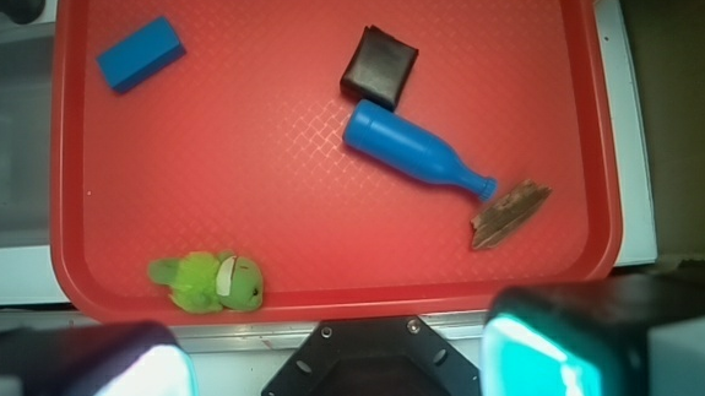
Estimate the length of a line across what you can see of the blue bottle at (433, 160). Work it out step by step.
True size ≈ 12.1 cm
Edge pixels: (350, 119), (493, 190)
Size in pixels = √((493 − 350)² + (190 − 119)²) = 160 px
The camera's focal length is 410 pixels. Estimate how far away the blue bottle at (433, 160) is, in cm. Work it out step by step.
Depth = focal length × true size / size in pixels = 410 × 12.1 / 160 = 31.0 cm
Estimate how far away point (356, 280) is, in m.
0.31
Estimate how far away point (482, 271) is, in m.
0.31
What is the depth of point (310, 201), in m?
0.31
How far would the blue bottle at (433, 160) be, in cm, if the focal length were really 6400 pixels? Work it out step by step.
Depth = focal length × true size / size in pixels = 6400 × 12.1 / 160 = 484.0 cm
